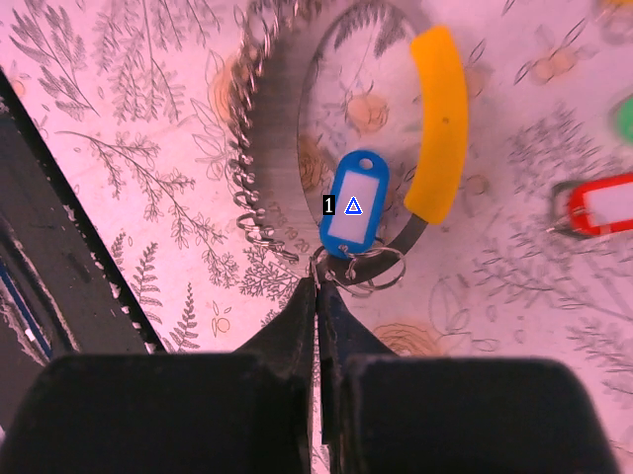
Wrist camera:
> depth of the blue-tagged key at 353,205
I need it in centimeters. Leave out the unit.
14.7
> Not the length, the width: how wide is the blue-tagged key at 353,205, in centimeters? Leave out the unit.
2.2
